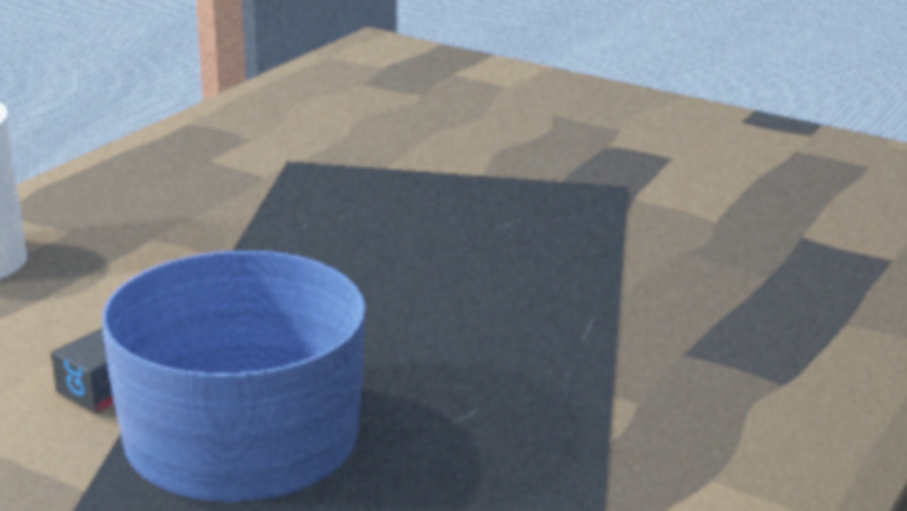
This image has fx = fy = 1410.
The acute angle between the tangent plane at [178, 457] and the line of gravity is 4 degrees.
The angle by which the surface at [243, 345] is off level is 86 degrees.
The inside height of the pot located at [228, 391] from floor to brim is 0.066 m.
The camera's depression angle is 26 degrees.
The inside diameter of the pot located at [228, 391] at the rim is 0.118 m.
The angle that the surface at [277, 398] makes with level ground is 88 degrees.
